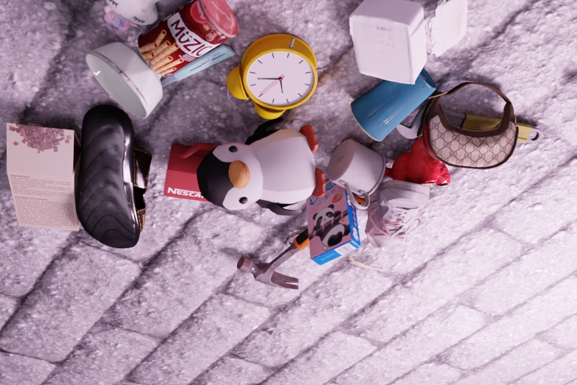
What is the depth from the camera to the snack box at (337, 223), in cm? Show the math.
Opposite edges: (327, 183), (338, 257)
Real span parallel to the image plane: about 13.4 cm
Span in the image = sqrt((338 - 327)^2 + (257 - 183)^2) = 75 px
Focal length: about 610 px
Depth = focal length * real span / span in the image = 610 * 13.4 / 75 = 109.0 cm
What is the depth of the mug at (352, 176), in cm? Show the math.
Opposite edges: (380, 154), (353, 205)
Real span parallel to the image plane: about 9.8 cm
Span in the image = sqrt((380 - 353)^2 + (205 - 154)^2) = 58 px
Depth = focal length * real span / span in the image = 610 * 9.8 / 58 = 103.1 cm
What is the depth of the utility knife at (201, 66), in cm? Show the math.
Opposite edges: (161, 82), (232, 47)
Real span parallel to the image plane: about 11.8 cm
Span in the image = sqrt((232 - 161)^2 + (82 - 47)^2) = 79 px
Depth = focal length * real span / span in the image = 610 * 11.8 / 79 = 91.1 cm
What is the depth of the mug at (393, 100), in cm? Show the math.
Opposite edges: (361, 128), (424, 69)
Real span parallel to the image plane: about 13.5 cm
Span in the image = sqrt((424 - 361)^2 + (128 - 69)^2) = 86 px
Depth = focal length * real span / span in the image = 610 * 13.5 / 86 = 95.8 cm
